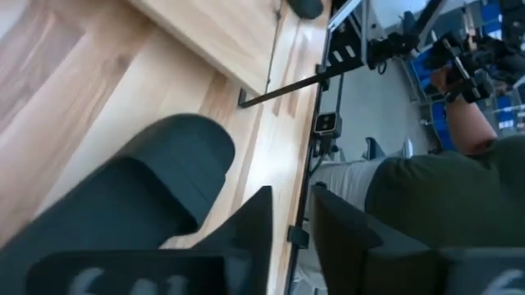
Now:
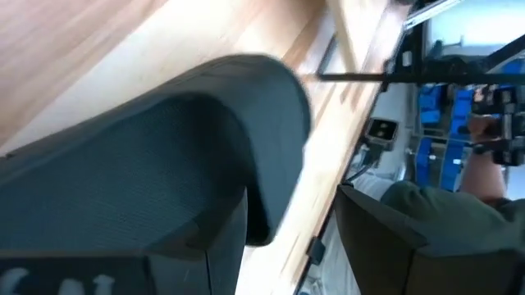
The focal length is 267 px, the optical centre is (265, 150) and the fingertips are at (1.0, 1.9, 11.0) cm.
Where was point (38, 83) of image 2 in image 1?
[48, 173]
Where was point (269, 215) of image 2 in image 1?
[196, 218]
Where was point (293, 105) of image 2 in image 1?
[198, 144]
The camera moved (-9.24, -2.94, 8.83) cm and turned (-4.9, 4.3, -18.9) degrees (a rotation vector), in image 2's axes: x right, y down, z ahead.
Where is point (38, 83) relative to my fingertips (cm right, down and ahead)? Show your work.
In image 1: (48, 173)
Lens distortion: small, but there's too little parallax to triangulate reliably
Depth ≈ 10.4 cm
Right of the camera ≈ -9.0 cm
Down from the camera ≈ -2.6 cm
From the fingertips = (right, down, depth) − fingertips = (-9.0, -2.6, 10.4) − (1.0, 1.9, 11.0) = (-10.0, -4.5, -0.6) cm
Is that point where the fingertips would close? no
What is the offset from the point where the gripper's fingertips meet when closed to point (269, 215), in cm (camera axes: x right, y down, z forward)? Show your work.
In image 1: (196, 218)
Lens distortion: small
Without the rotation = (196, 218) rotated by (4.9, -4.3, 18.9) degrees = (161, 167)
Shift in x = 161 − 269 = -108 px
Pixels from centre = 161 − 265 = -104 px
Depth = (focal length × move right − pixels from centre × move ahead) / shift = (267 × (-9.24) − (-104) × 8.83) / (-108) = (-2467.08 − (-918.32)) / (-108) = -1548.76 / (-108) = 14.3 cm
Right of the camera = (x − centre x) × depth / focal length = (269 − 265) × 14.3 / 267 = 0.2 cm
Down from the camera = (y − centre y) × depth / focal length = (215 − 150) × 14.3 / 267 = 3.5 cm
From the fingertips = (right, down, depth) − fingertips = (0.2, 3.5, 14.3) − (1.0, 1.9, 11.0) = (-0.8, 1.6, 3.3) cm
Is that point where the fingertips would close? no
